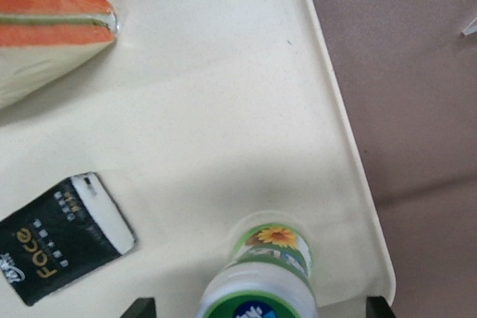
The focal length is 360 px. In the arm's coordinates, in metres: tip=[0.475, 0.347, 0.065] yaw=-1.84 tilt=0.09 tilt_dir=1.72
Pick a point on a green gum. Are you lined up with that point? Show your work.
Green gum: at (260, 311)
Spot straight below the gripper: (264, 300)
Gap right in the image ~ 0.000 m
Gap up in the image ~ 0.000 m
Image right, in the arm's axes = (cos(yaw), sin(yaw)) = (cos(-1.84), sin(-1.84)) = (-0.266, -0.964)
Image up, in the arm's axes = (-sin(yaw), cos(yaw)) = (0.964, -0.266)
Move = gap right * image right + gap up * image up = 0.000 * (-0.266, -0.964) + 0.000 * (0.964, -0.266) = (0.000, 0.000) m
New position = tip + move = (0.475, 0.347) + (0.000, 0.000) = (0.475, 0.347) m
Distance to move = sqrt(0.000**2 + 0.000**2) = 0.000 m
Lined up (within 0.02 m)? 0.000 < 0.02, so yes
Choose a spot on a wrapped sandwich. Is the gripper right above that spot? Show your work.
Wrapped sandwich: at (43, 25)
Spot straight below the gripper: (264, 300)
Gap right in the image ~ -0.106 m
Gap up in the image ~ 0.124 m
Image right, in the arm's axes = (cos(yaw), sin(yaw)) = (cos(-1.84), sin(-1.84)) = (-0.266, -0.964)
Image up, in the arm's axes = (-sin(yaw), cos(yaw)) = (0.964, -0.266)
Move = gap right * image right + gap up * image up = -0.106 * (-0.266, -0.964) + 0.124 * (0.964, -0.266) = (0.148, 0.069) m
New position = tip + move = (0.475, 0.347) + (0.148, 0.069) = (0.623, 0.416) m
Distance to move = sqrt(0.148**2 + 0.069**2) = 0.163 m
Lined up (within 0.02 m)? 0.163 >= 0.02, so no
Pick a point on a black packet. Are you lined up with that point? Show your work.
Black packet: at (56, 250)
Spot straight below the gripper: (264, 300)
Gap right in the image ~ -0.127 m
Gap up in the image ~ 0.006 m
Image right, in the arm's axes = (cos(yaw), sin(yaw)) = (cos(-1.84), sin(-1.84)) = (-0.266, -0.964)
Image up, in the arm's axes = (-sin(yaw), cos(yaw)) = (0.964, -0.266)
Move = gap right * image right + gap up * image up = -0.127 * (-0.266, -0.964) + 0.006 * (0.964, -0.266) = (0.040, 0.121) m
New position = tip + move = (0.475, 0.347) + (0.040, 0.121) = (0.515, 0.468) m
Distance to move = sqrt(0.040**2 + 0.121**2) = 0.127 m
Lined up (within 0.02 m)? 0.127 >= 0.02, so no
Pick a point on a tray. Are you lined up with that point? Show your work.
Tray: at (226, 122)
Spot straight below the gripper: (264, 300)
Gap right in the image ~ -0.031 m
Gap up in the image ~ 0.075 m
Image right, in the arm's axes = (cos(yaw), sin(yaw)) = (cos(-1.84), sin(-1.84)) = (-0.266, -0.964)
Image up, in the arm's axes = (-sin(yaw), cos(yaw)) = (0.964, -0.266)
Move = gap right * image right + gap up * image up = -0.031 * (-0.266, -0.964) + 0.075 * (0.964, -0.266) = (0.081, 0.010) m
New position = tip + move = (0.475, 0.347) + (0.081, 0.010) = (0.556, 0.357) m
Distance to move = sqrt(0.081**2 + 0.010**2) = 0.082 m
Lined up (within 0.02 m)? 0.082 >= 0.02, so no
